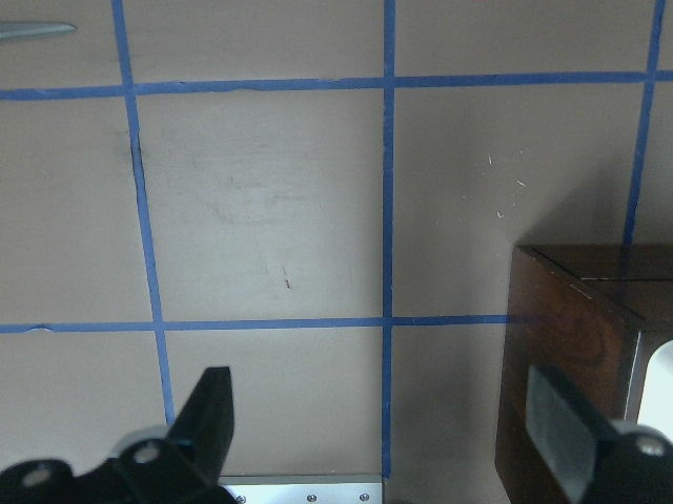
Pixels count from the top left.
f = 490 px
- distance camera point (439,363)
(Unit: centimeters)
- ~52.8 cm.
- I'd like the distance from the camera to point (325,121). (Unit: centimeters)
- ~46.1 cm.
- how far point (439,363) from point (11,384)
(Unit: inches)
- ~18.4 in.
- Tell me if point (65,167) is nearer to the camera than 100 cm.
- Yep.
